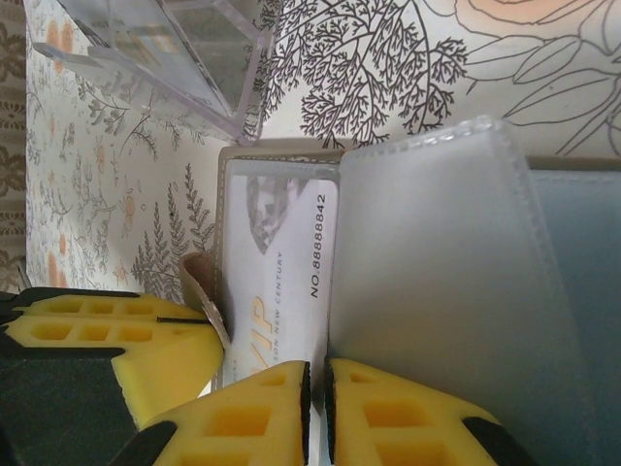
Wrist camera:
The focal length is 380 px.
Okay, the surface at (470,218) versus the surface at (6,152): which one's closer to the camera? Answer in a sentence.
Pretty sure it's the surface at (470,218).
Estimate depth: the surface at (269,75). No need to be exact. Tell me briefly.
Maybe 5 inches.
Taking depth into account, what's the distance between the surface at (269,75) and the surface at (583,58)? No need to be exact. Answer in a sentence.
I'd say 3 inches.
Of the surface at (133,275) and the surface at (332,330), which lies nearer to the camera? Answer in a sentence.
The surface at (332,330) is nearer.
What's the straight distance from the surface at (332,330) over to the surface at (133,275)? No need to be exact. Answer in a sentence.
It's about 6 inches.
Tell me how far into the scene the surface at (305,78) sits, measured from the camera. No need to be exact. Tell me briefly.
Depth: 4 inches.
